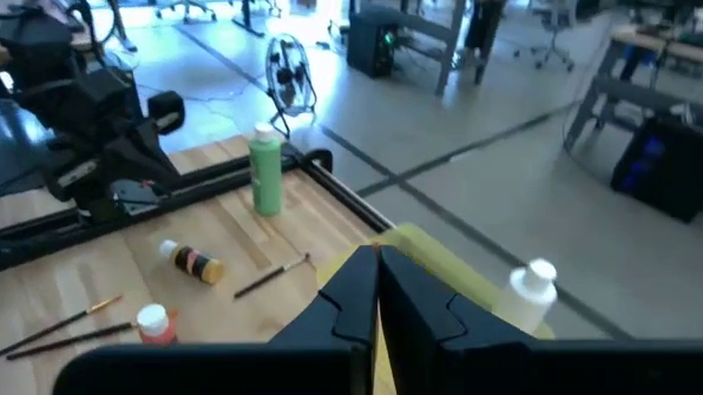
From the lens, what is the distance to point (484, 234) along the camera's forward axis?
1.97 m

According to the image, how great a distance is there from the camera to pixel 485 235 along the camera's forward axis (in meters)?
1.96

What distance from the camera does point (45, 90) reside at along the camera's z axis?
0.41 meters

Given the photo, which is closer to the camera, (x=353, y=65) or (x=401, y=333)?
(x=401, y=333)

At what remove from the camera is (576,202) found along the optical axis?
7.472ft

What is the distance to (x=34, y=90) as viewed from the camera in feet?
1.33

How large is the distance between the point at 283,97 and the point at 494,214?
146.2cm

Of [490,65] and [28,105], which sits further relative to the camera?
[490,65]

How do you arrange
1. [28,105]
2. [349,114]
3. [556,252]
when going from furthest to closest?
1. [349,114]
2. [556,252]
3. [28,105]

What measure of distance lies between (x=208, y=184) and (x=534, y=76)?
407.6 centimetres

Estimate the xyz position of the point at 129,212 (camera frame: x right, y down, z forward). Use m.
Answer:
(-0.360, 0.025, 0.615)

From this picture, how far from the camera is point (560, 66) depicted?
4256mm

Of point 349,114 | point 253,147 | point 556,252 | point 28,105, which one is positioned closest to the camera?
point 28,105

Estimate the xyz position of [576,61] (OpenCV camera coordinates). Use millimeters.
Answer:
(2541, -1534, 4336)

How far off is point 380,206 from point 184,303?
5.235ft

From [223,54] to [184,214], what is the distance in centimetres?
330.3

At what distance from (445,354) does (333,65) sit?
3.90m

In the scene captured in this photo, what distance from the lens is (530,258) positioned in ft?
6.10

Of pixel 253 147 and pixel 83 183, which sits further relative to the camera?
pixel 253 147

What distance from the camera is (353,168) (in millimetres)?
2346

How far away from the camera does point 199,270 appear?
53.4 centimetres

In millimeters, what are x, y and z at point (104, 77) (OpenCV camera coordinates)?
(-276, -134, 422)

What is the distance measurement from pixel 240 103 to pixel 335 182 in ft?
7.45
